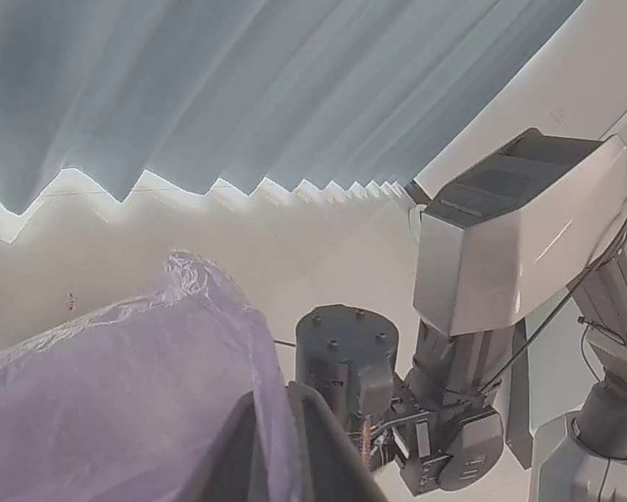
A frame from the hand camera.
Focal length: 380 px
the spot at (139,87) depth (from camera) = 58.1 cm
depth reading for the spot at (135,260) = 68.8 cm
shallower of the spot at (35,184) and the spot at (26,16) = the spot at (26,16)
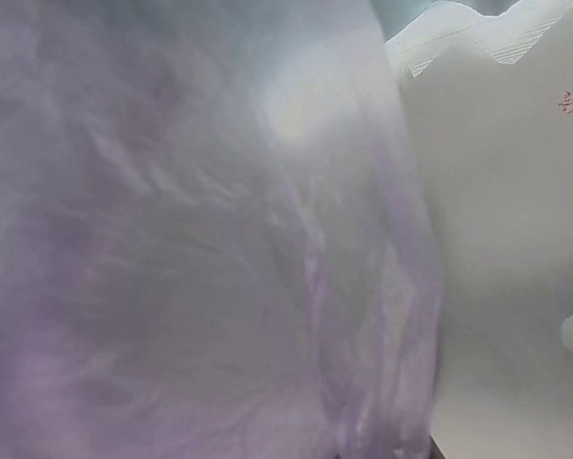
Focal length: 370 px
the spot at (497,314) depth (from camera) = 24.0 cm
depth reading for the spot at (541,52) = 34.0 cm
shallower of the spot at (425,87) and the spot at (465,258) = the spot at (465,258)
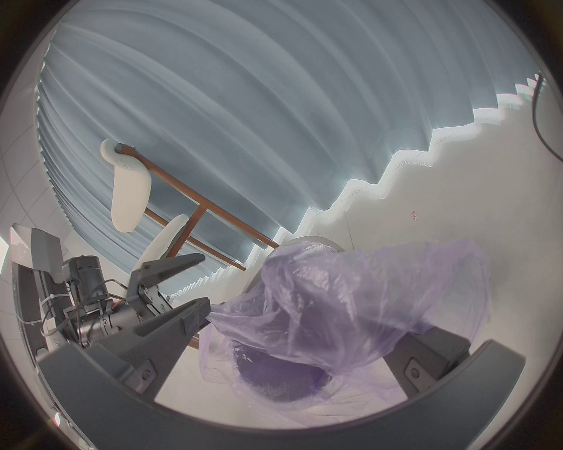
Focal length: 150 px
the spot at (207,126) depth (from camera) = 42.9 cm
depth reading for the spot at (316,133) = 43.3 cm
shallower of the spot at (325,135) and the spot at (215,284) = the spot at (325,135)
